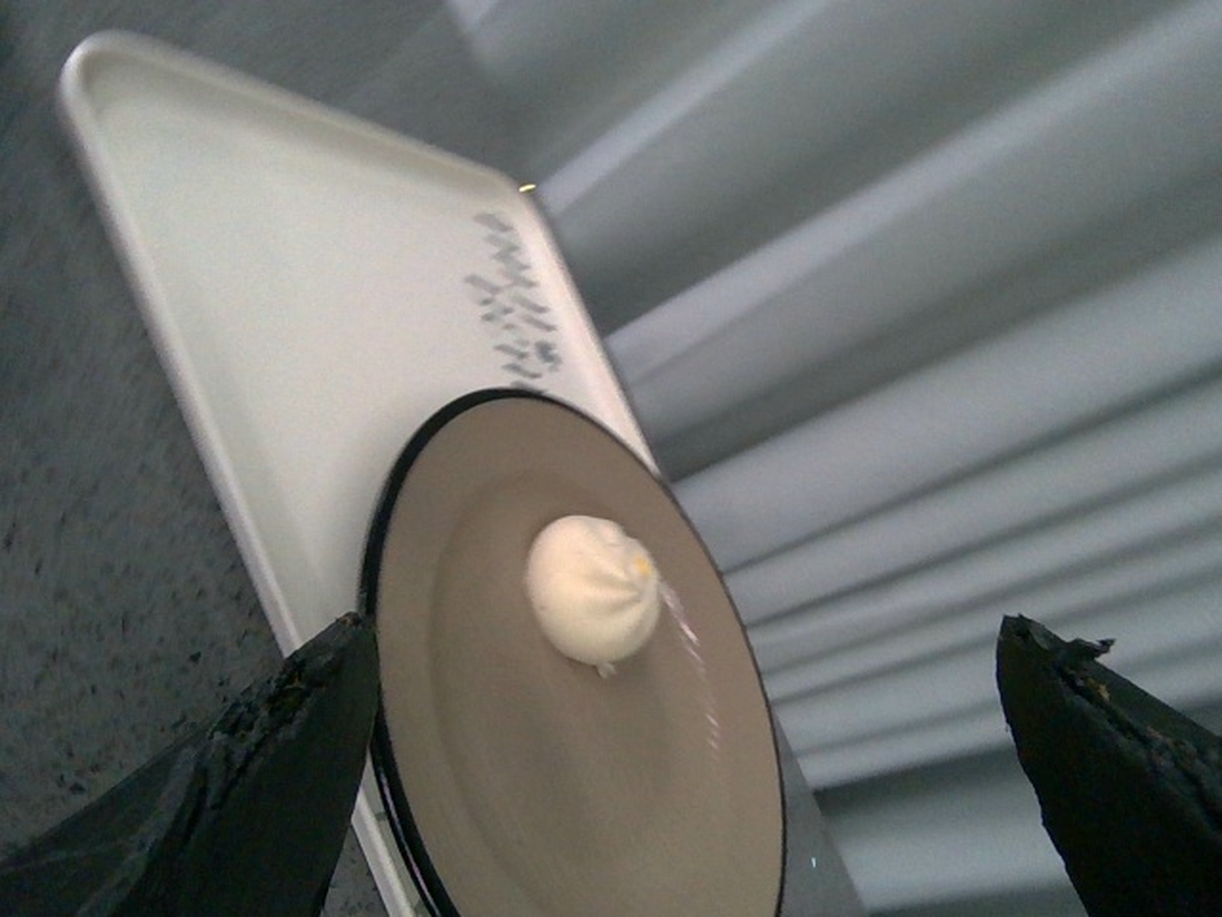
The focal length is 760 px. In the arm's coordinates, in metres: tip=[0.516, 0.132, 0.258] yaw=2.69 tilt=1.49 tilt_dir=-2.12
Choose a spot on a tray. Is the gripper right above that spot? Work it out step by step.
Tray: at (289, 287)
Where the gripper would land: below the image
Offset right in the image ≈ -0.049 m
Offset up in the image ≈ 0.203 m
Image right, in the arm's axes = (cos(yaw), sin(yaw)) = (cos(2.69), sin(2.69)) = (-0.900, 0.436)
Image up, in the arm's axes = (-sin(yaw), cos(yaw)) = (-0.436, -0.900)
Move = offset right * image right + offset up * image up = -0.049 * (-0.900, 0.436) + 0.203 * (-0.436, -0.900) = (-0.044, -0.204) m
Target = tip + move = (0.516, 0.132) + (-0.044, -0.204) = (0.472, -0.072) m
Length of the move = sqrt((-0.044)^2 + (-0.204)^2) = 0.209 m
Lined up (within 0.02 m)? 0.209 >= 0.02, so no
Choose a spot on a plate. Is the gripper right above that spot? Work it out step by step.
Plate: at (499, 747)
Where the gripper would land: below the image
Offset right in the image ≈ 0.083 m
Offset up in the image ≈ 0.072 m
Image right, in the arm's axes = (cos(yaw), sin(yaw)) = (cos(2.69), sin(2.69)) = (-0.900, 0.436)
Image up, in the arm's axes = (-sin(yaw), cos(yaw)) = (-0.436, -0.900)
Move = offset right * image right + offset up * image up = 0.083 * (-0.900, 0.436) + 0.072 * (-0.436, -0.900) = (-0.106, -0.029) m
Target = tip + move = (0.516, 0.132) + (-0.106, -0.029) = (0.410, 0.103) m
Length of the move = sqrt((-0.106)^2 + (-0.029)^2) = 0.110 m
Lined up (within 0.02 m)? 0.110 >= 0.02, so no
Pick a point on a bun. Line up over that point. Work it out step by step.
Bun: at (594, 591)
Where the gripper would land: below the image
Offset right in the image ≈ 0.088 m
Offset up in the image ≈ 0.126 m
Image right, in the arm's axes = (cos(yaw), sin(yaw)) = (cos(2.69), sin(2.69)) = (-0.900, 0.436)
Image up, in the arm's axes = (-sin(yaw), cos(yaw)) = (-0.436, -0.900)
Move = offset right * image right + offset up * image up = 0.088 * (-0.900, 0.436) + 0.126 * (-0.436, -0.900) = (-0.134, -0.075) m
Target = tip + move = (0.516, 0.132) + (-0.134, -0.075) = (0.382, 0.057) m
Length of the move = sqrt((-0.134)^2 + (-0.075)^2) = 0.154 m
Lined up before the move (within 0.02 m)? 0.154 >= 0.02, so no
